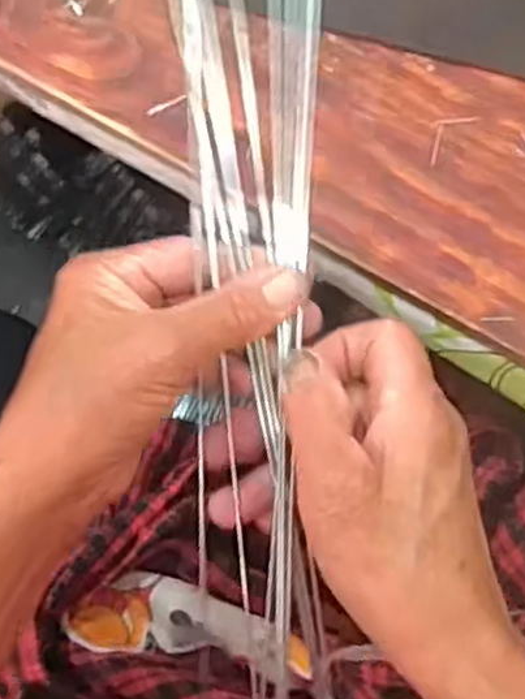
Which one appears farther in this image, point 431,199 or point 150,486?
point 150,486

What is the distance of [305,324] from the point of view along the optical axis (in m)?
0.346

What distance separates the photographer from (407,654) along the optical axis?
0.972 ft

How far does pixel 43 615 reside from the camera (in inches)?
17.36

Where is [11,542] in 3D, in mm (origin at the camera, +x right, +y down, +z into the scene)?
(-87, 65, 306)

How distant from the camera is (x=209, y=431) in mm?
351

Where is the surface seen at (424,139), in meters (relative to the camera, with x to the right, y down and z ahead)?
(0.077, -0.100, 0.404)

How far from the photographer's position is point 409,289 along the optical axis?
0.391 m

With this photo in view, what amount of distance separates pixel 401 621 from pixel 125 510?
0.209 m

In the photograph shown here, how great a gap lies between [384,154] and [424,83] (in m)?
0.043

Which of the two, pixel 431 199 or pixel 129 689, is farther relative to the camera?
pixel 129 689

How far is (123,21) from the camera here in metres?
0.429

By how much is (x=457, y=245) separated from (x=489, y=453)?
0.200m

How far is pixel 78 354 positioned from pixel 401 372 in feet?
0.383

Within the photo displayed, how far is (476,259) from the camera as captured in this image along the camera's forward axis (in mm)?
392

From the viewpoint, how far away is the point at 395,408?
31.1 cm

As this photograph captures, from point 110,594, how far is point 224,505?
0.515 ft

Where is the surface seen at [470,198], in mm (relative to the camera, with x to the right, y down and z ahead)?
(97, -71, 399)

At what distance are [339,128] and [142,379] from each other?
170 mm

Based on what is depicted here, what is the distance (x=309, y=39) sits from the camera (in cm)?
34.3
